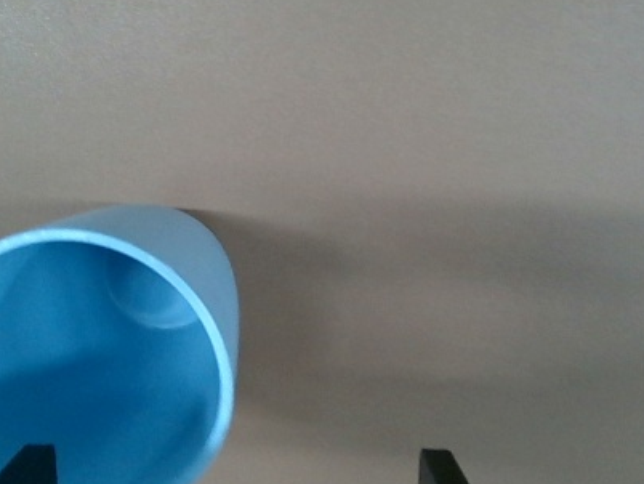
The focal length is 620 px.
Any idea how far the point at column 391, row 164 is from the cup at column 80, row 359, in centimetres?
13.8

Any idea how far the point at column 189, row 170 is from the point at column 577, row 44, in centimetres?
15.6

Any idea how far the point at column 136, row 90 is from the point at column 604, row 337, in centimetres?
21.6

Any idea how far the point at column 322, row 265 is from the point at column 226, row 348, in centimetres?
10.6

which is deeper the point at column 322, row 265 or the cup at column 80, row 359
point at column 322, row 265

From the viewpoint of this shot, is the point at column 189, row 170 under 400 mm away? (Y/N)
Y

